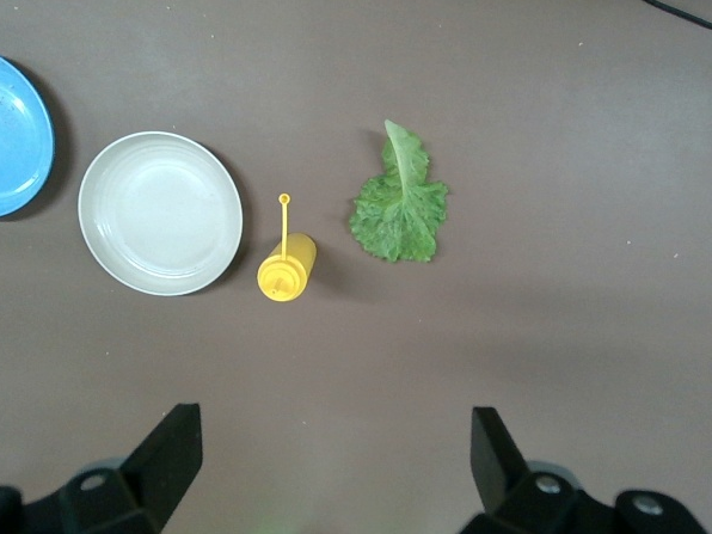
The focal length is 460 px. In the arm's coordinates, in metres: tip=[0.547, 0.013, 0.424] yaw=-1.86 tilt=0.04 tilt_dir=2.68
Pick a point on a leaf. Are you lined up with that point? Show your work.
Leaf: at (400, 210)
Spot straight below the gripper: (361, 243)
Error right in the picture ≈ 0.049 m
Error up in the picture ≈ 0.042 m
Picture right, in the arm's axes = (cos(yaw), sin(yaw)) = (cos(-1.86), sin(-1.86)) = (-0.285, -0.958)
Picture up, in the arm's axes = (-sin(yaw), cos(yaw)) = (0.958, -0.285)
Move = error right * picture right + error up * picture up = 0.049 * (-0.285, -0.958) + 0.042 * (0.958, -0.285) = (0.026, -0.059) m
New position = tip + move = (0.547, 0.013) + (0.026, -0.059) = (0.573, -0.046) m
Distance to move = sqrt(0.026^2 + (-0.059)^2) = 0.064 m
Lined up (within 0.02 m)? 0.064 >= 0.02, so no
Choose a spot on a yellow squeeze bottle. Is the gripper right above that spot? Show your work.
Yellow squeeze bottle: at (284, 271)
Spot straight below the gripper: (361, 243)
Error right in the picture ≈ -0.069 m
Error up in the picture ≈ -0.005 m
Picture right, in the arm's axes = (cos(yaw), sin(yaw)) = (cos(-1.86), sin(-1.86)) = (-0.285, -0.958)
Picture up, in the arm's axes = (-sin(yaw), cos(yaw)) = (0.958, -0.285)
Move = error right * picture right + error up * picture up = -0.069 * (-0.285, -0.958) + (-0.005) * (0.958, -0.285) = (0.015, 0.068) m
New position = tip + move = (0.547, 0.013) + (0.015, 0.068) = (0.562, 0.081) m
Distance to move = sqrt(0.015^2 + 0.068^2) = 0.070 m
Lined up (within 0.02 m)? 0.070 >= 0.02, so no
